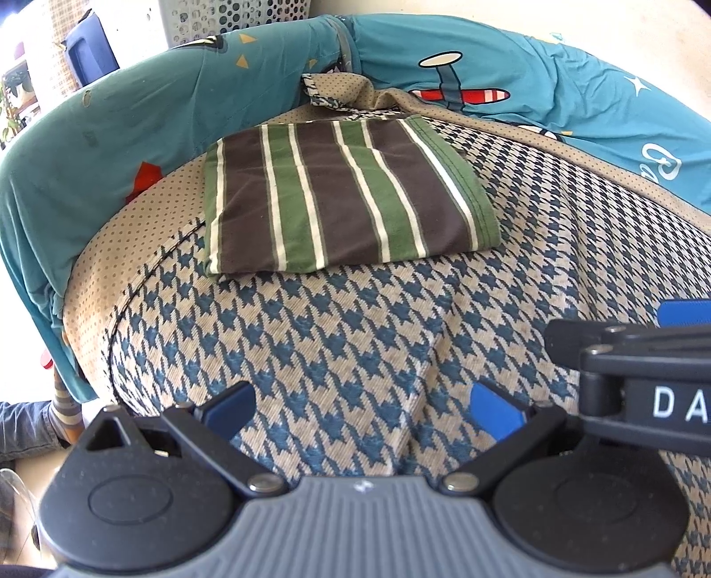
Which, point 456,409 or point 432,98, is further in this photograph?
point 432,98

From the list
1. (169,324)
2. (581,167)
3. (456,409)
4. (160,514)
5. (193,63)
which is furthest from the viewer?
(581,167)

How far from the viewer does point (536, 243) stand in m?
0.277

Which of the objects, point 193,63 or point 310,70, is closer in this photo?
point 193,63

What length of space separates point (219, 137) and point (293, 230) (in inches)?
8.33

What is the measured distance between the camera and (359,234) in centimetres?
24.6

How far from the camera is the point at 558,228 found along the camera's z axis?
28.2cm

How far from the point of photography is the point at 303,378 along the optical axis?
191 mm

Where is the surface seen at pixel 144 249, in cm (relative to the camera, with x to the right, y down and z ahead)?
(-19.1, -5.0, 24.1)

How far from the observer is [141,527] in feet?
0.126

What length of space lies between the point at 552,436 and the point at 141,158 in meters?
0.376

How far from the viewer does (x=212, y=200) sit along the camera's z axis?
0.254 meters

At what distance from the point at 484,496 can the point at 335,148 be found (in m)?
0.326

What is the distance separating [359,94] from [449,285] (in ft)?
1.346

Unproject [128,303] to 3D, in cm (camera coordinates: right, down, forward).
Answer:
(-19.0, -0.2, 21.9)

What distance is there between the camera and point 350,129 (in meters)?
0.317

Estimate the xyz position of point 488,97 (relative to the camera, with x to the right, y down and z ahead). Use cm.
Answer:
(19.8, -33.3, 42.3)

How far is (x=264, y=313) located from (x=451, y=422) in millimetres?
137

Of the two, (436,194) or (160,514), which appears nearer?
(160,514)

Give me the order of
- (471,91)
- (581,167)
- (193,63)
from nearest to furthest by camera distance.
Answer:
(193,63) → (581,167) → (471,91)

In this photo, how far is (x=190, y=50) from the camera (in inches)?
9.79

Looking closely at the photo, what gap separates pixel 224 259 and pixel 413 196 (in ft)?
0.539

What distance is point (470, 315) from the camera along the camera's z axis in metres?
0.222
